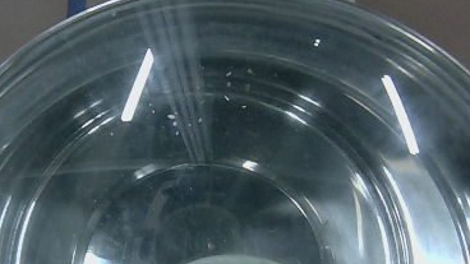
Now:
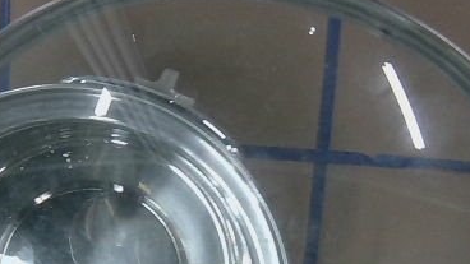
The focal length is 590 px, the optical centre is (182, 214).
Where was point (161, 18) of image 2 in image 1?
out of view
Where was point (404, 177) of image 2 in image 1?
out of view
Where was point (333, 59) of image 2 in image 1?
out of view
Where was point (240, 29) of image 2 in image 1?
out of view
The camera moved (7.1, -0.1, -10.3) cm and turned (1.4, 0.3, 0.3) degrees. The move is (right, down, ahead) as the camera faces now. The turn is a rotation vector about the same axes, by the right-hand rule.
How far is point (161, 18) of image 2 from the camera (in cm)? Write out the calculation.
Same point in image 1: out of view, so can't triangulate
Depth by eye ≈ 43.0 cm
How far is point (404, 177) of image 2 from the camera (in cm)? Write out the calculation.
Same point in image 1: out of view, so can't triangulate
Depth by eye ≈ 44.4 cm
